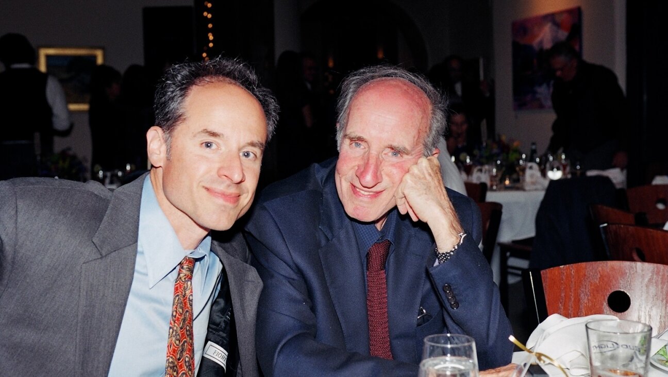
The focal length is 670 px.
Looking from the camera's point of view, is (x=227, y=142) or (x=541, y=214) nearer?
(x=227, y=142)

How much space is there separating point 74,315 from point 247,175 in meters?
0.50

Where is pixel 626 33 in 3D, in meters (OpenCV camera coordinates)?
(2.93, -1.56, 6.69)

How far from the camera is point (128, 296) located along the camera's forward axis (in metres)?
1.53

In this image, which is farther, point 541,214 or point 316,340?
point 541,214

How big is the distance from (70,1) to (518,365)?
930 centimetres

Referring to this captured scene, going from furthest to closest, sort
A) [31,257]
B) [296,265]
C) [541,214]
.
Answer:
[541,214]
[296,265]
[31,257]

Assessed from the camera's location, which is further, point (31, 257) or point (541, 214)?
point (541, 214)

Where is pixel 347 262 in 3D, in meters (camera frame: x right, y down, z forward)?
(0.03, 0.20, 1.76)

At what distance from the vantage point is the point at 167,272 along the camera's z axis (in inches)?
62.0

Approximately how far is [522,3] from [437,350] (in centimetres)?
888

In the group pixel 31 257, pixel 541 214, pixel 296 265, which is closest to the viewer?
pixel 31 257

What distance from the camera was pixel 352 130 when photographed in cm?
181

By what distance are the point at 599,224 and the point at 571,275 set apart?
982 mm

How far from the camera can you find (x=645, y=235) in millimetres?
2260

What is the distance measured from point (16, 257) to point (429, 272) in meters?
0.94

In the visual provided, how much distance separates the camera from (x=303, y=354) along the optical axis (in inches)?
58.6

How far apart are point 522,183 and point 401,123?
369cm

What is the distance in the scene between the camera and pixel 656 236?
7.32ft

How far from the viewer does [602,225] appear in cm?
251

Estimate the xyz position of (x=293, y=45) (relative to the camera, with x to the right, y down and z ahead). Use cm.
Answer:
(-46, -160, 747)

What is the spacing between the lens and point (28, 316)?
4.67 ft

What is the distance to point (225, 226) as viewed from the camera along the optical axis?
5.25 feet
